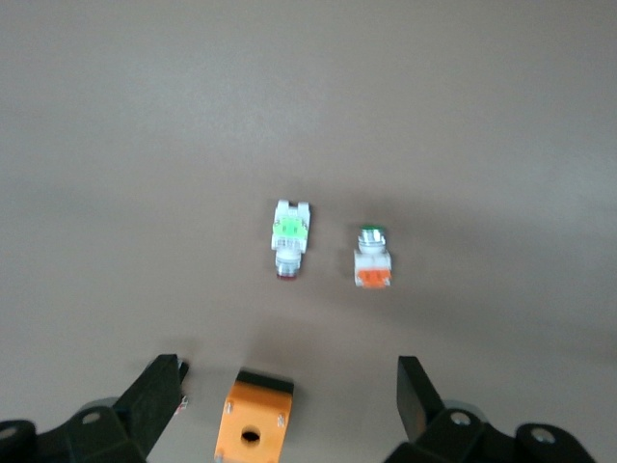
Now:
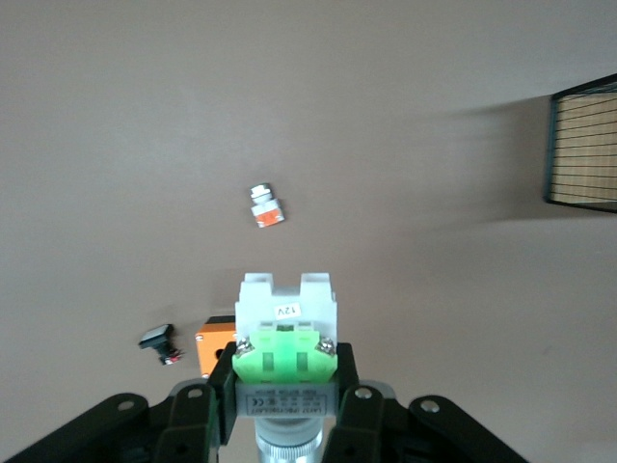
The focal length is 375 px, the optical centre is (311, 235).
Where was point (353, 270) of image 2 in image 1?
[448, 369]
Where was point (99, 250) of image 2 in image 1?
[123, 238]
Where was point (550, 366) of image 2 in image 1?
out of view
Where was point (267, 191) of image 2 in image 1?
[381, 240]
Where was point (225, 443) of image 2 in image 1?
on the gripper
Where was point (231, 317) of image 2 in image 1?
[271, 380]
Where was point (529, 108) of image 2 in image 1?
out of view
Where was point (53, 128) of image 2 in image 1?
[112, 55]
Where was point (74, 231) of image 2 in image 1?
[96, 204]
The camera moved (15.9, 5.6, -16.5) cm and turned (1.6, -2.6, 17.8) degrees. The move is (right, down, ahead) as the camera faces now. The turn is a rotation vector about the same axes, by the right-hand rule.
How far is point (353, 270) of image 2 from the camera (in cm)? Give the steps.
In image 1: (448, 369)
Lens distortion: small
Corrected for the turn = (448, 369) rotated by (-1.6, 2.6, -17.8) degrees = (506, 331)
Shift in x = 506 - 353 = 153 px
Pixels from centre = 506 - 311 = 195 px
Depth = (focal length * move right - pixels from centre * move ahead) / shift = (375 * 15.9 - 195 * (-16.5)) / 153 = (5962.5 - (-3217.5)) / 153 = 9180 / 153 = 60.0 cm
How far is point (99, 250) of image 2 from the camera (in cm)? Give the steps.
In image 1: (123, 238)
Lens distortion: small
Corrected for the turn = (123, 238) rotated by (-1.6, 2.6, -17.8) degrees = (154, 302)
Shift in x = 154 - 99 = 55 px
Pixels from centre = 154 - 311 = -157 px
Depth = (focal length * move right - pixels from centre * move ahead) / shift = (375 * 15.9 - (-157) * (-16.5)) / 55 = (5962.5 - 2590.5) / 55 = 3372 / 55 = 61.3 cm
